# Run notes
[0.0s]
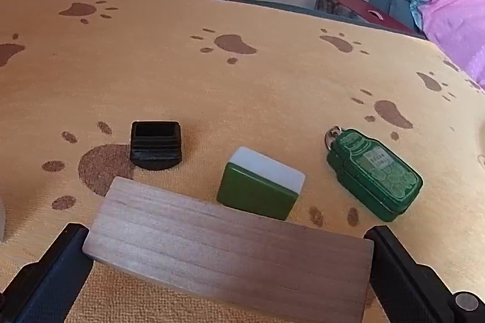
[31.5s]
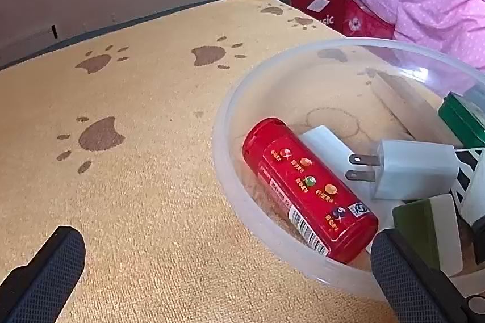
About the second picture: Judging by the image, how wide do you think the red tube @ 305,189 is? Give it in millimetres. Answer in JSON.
{"estimate_mm": 31}
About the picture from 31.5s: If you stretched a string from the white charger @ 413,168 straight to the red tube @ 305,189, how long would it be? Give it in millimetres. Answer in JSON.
{"estimate_mm": 56}
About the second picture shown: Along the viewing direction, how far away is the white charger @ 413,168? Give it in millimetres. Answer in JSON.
{"estimate_mm": 154}
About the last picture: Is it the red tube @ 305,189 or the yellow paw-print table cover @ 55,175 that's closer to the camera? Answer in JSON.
{"estimate": "red tube"}
